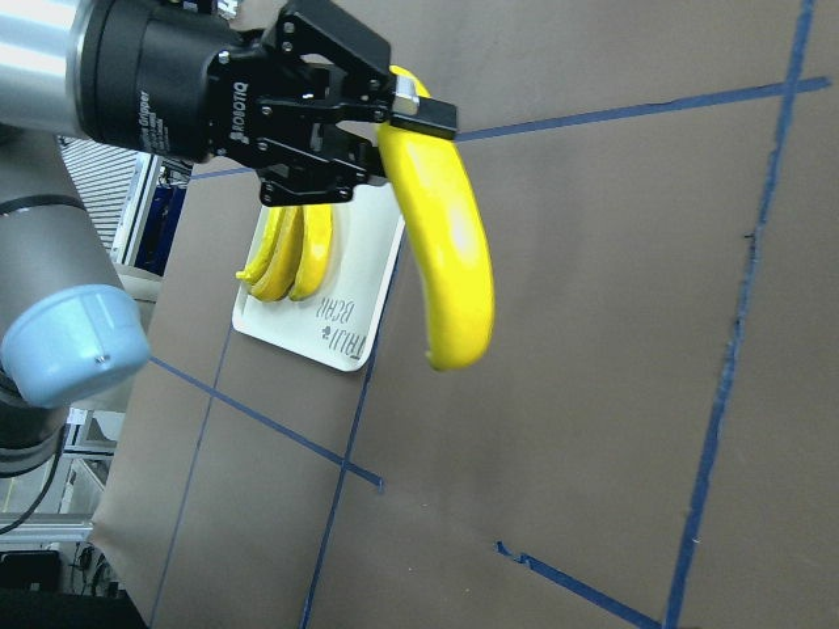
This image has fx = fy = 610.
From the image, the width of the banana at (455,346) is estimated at 42 mm.
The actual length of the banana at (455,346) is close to 138 mm.
